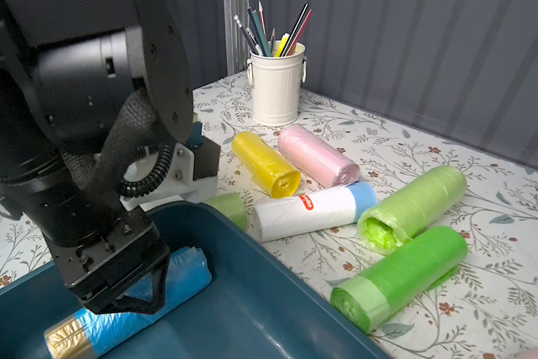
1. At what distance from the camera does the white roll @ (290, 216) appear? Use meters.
0.355 m
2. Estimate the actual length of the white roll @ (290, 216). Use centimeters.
15.0 cm
